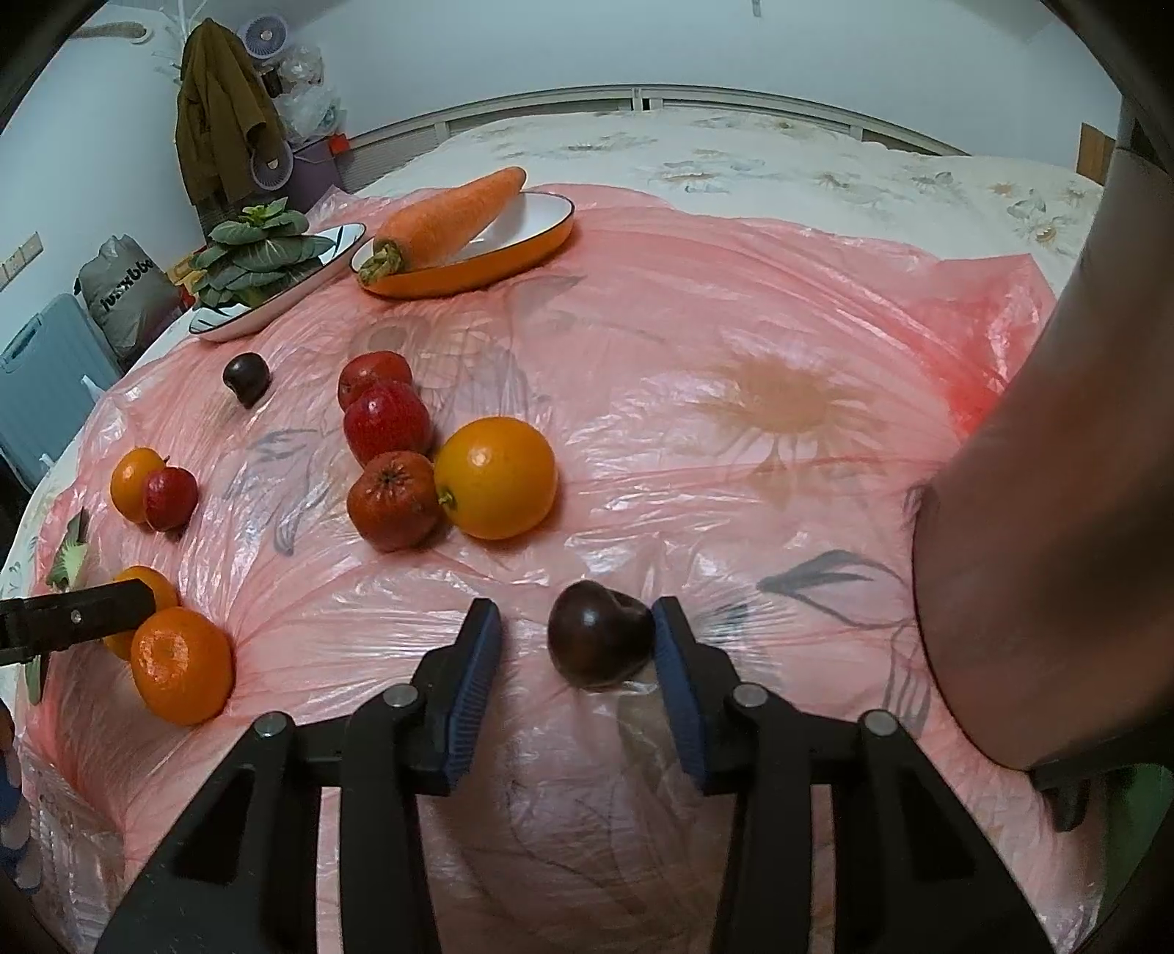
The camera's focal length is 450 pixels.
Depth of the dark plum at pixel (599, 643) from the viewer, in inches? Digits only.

3.9

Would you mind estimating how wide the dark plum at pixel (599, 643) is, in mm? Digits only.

27

